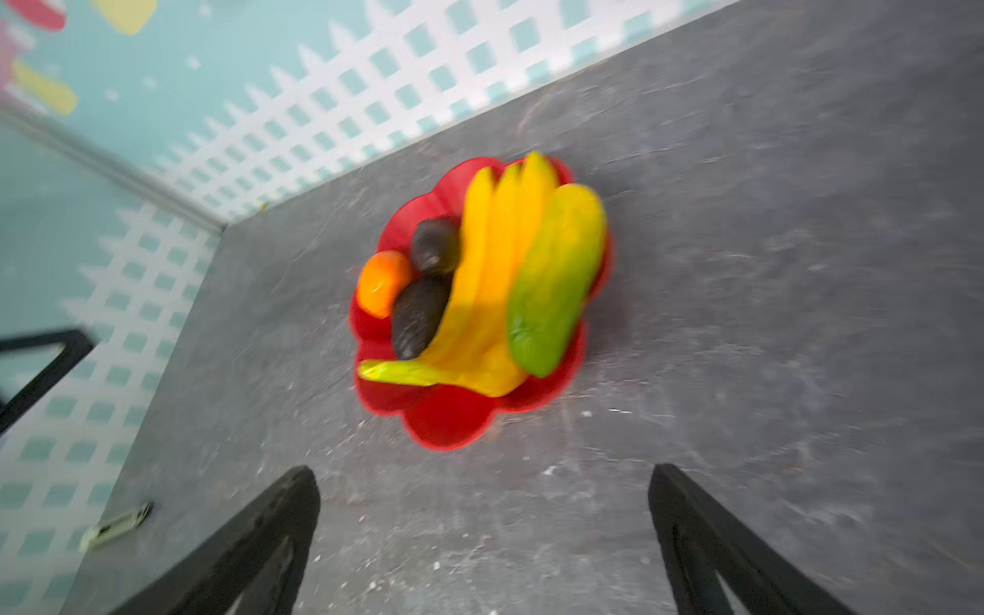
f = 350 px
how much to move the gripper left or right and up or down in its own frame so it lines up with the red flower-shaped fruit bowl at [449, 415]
left 1.0 in, then down 4.3 in

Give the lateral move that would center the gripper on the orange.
left 3.4 in

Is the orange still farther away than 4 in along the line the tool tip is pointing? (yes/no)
yes

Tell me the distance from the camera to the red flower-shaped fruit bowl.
approximately 10.3 in

